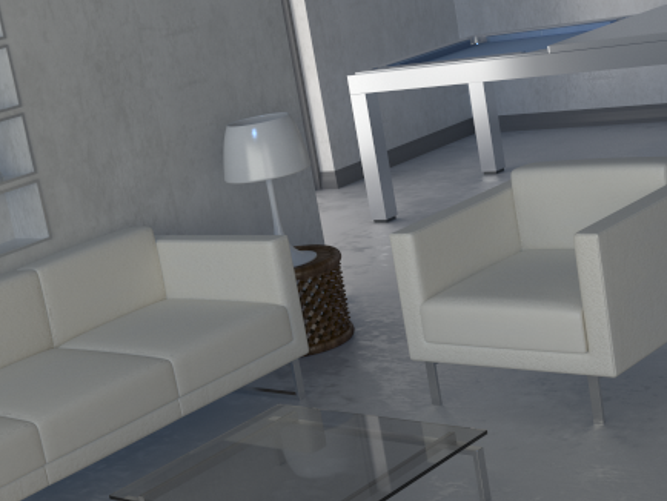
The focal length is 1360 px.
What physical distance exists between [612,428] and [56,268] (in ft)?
6.39

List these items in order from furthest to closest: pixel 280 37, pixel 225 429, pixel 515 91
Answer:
pixel 515 91 > pixel 280 37 > pixel 225 429

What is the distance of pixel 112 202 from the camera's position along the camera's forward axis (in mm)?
5259

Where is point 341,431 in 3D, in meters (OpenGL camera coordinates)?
(0.02, -0.52, -3.96)

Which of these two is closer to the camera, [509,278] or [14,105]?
[509,278]

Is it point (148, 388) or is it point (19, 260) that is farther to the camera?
point (19, 260)

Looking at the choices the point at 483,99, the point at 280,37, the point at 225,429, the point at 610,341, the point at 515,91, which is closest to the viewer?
the point at 610,341

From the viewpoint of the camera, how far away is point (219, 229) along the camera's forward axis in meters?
5.71

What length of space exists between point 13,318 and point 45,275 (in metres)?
0.21

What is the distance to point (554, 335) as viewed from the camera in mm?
4196

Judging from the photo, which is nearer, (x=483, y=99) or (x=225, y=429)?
(x=225, y=429)

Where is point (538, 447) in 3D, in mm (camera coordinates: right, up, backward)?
(598, -583, -4107)

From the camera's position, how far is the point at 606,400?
4.40 metres

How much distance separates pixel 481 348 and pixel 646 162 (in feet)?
2.67

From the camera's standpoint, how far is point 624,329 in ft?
13.6

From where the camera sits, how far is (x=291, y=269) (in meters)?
4.81

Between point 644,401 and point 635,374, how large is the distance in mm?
259

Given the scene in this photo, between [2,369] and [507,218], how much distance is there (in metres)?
1.83

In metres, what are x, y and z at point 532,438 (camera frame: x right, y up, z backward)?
(0.59, -0.57, -4.19)

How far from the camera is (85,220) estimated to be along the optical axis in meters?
5.15

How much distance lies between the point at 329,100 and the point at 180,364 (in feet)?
15.0

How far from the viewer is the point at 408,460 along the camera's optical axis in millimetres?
3667

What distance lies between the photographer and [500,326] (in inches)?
170
